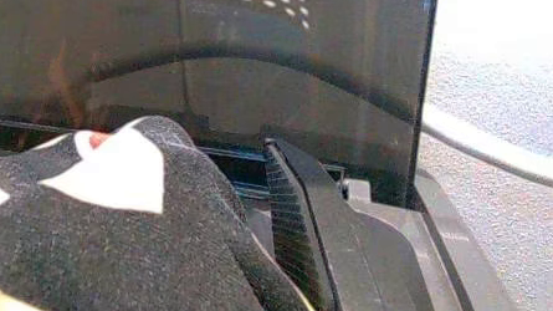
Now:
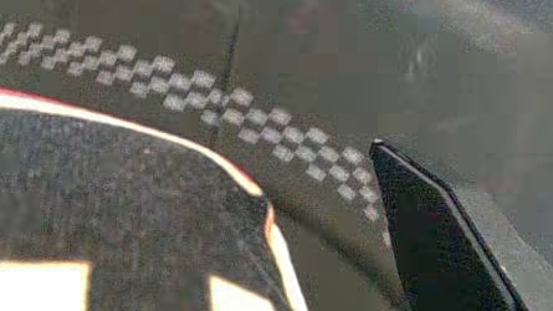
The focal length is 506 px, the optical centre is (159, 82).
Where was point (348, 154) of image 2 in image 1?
out of view
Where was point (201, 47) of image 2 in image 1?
out of view
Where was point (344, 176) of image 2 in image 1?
out of view
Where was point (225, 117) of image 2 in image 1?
out of view
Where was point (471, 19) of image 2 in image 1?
out of view
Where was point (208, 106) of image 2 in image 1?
out of view
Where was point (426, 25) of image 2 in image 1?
out of view
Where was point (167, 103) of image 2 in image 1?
out of view
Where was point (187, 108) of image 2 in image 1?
out of view
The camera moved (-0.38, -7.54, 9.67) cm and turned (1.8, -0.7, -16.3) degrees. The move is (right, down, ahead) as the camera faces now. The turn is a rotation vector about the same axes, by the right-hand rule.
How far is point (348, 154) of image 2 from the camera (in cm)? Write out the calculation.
In image 1: out of view, so can't triangulate
Depth by eye ≈ 25.1 cm
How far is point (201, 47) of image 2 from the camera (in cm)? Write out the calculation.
In image 1: out of view, so can't triangulate
Depth by eye ≈ 27.5 cm
